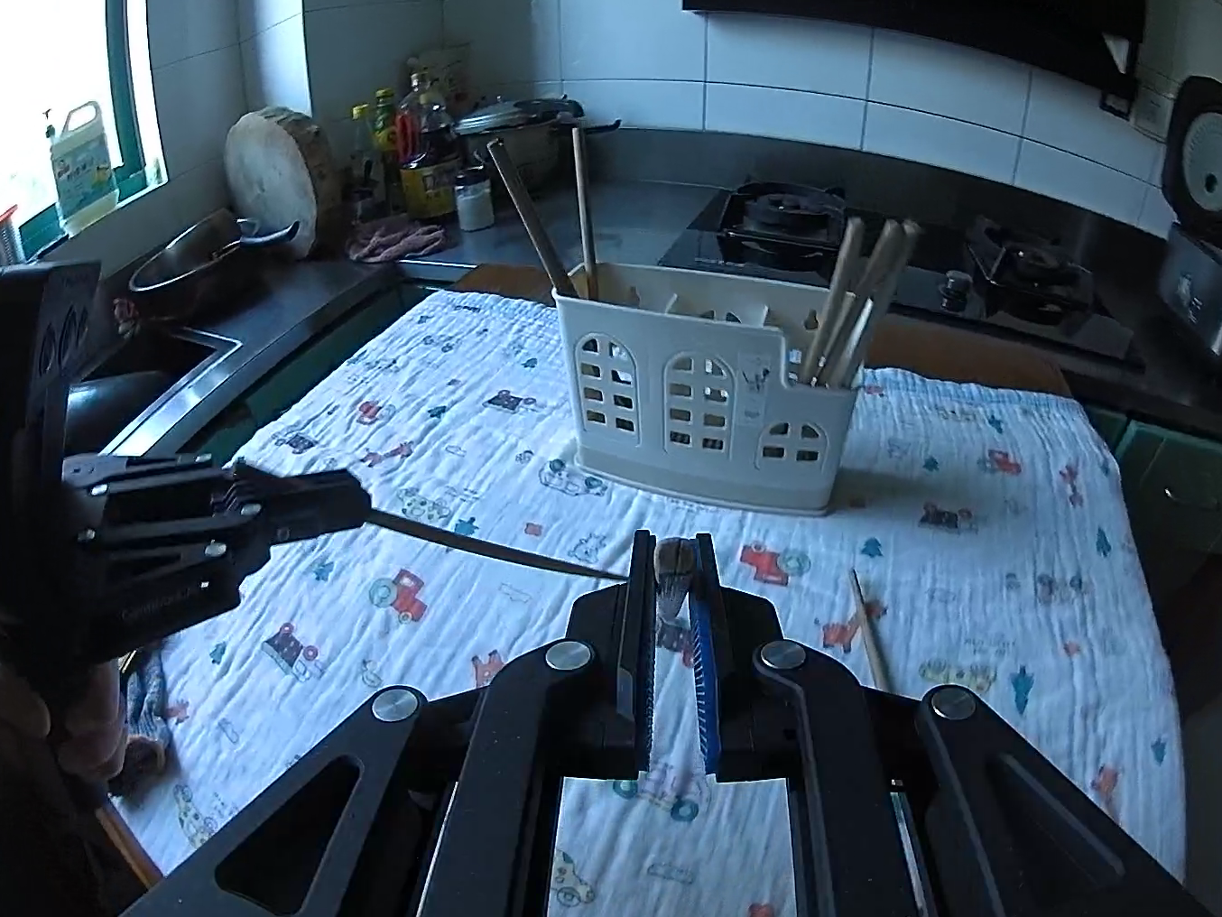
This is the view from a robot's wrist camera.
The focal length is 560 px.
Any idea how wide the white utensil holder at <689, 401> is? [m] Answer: Around 0.183 m across.
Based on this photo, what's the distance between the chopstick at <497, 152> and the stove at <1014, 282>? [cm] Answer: Looks like 80.0 cm.
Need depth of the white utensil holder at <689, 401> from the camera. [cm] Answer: Roughly 34.6 cm.
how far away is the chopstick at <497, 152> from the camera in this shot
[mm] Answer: The chopstick at <497, 152> sits about 288 mm away.
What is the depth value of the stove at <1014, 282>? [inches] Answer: 29.2 in or so.
